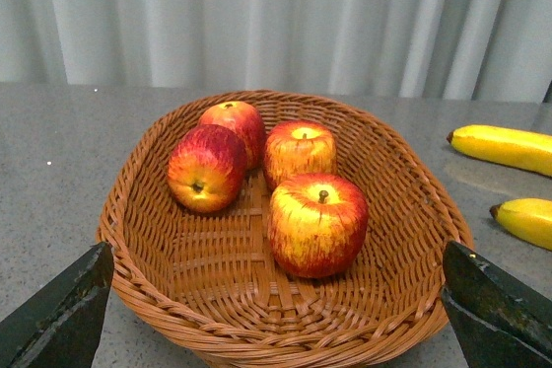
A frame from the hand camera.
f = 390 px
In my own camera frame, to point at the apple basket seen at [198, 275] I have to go down.
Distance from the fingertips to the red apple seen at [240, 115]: twenty-eight centimetres.
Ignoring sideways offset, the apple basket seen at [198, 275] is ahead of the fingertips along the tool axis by thirteen centimetres.
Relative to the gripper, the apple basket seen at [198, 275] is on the left.
